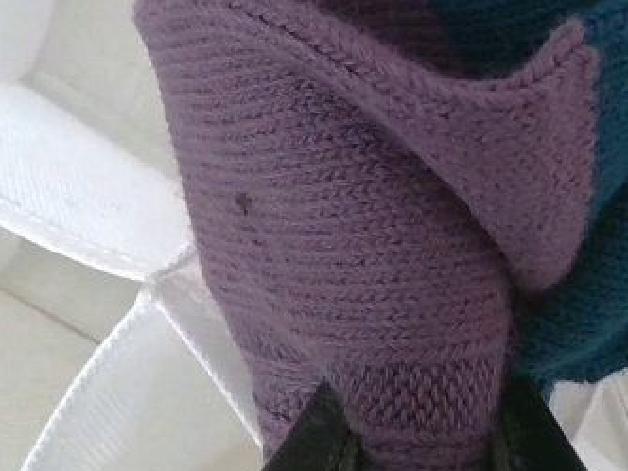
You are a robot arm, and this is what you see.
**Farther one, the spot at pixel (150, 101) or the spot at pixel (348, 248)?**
It would be the spot at pixel (150, 101).

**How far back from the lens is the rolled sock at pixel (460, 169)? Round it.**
Maybe 7 cm.

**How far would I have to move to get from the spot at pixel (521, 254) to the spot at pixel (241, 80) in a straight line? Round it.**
~3 cm

